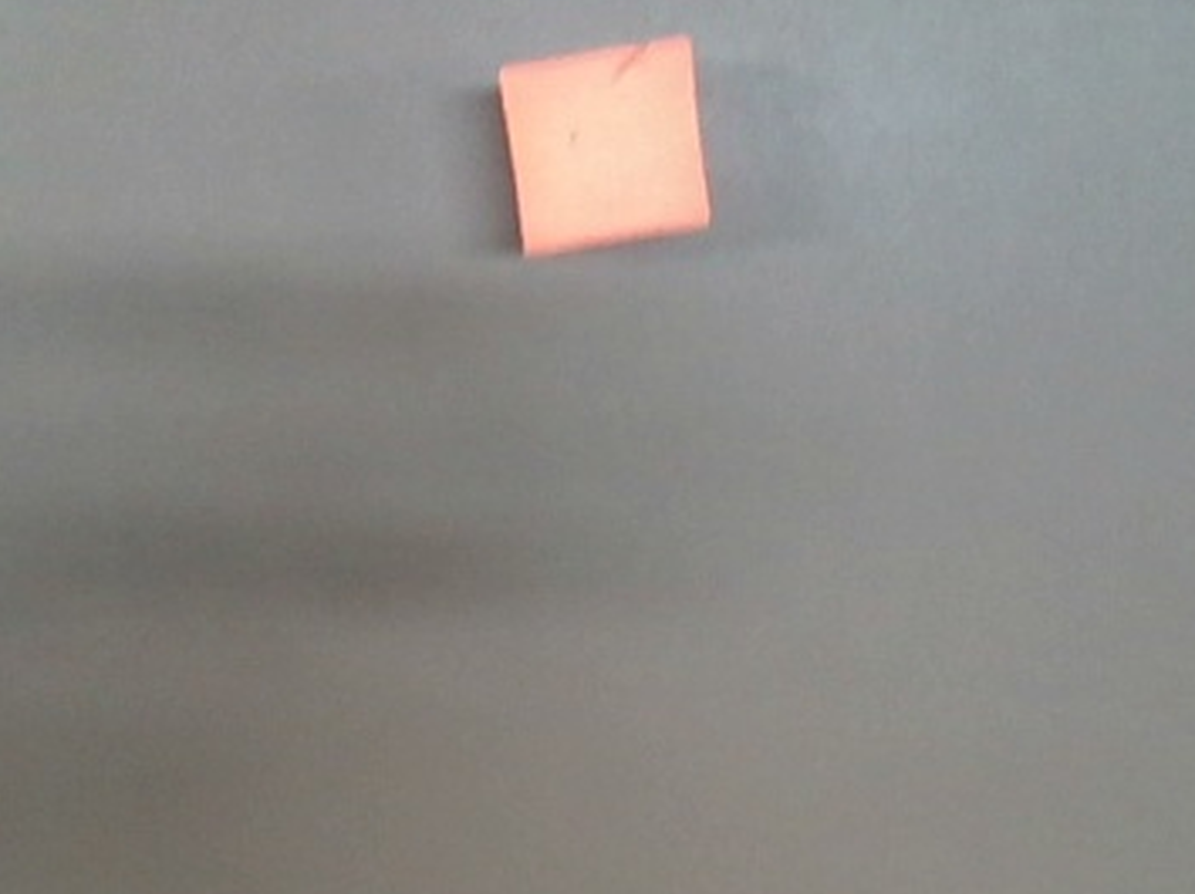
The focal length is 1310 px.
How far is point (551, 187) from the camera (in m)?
0.43
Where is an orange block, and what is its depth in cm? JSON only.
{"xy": [602, 123], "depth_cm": 42.6}
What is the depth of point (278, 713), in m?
0.54
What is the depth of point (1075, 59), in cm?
46.4
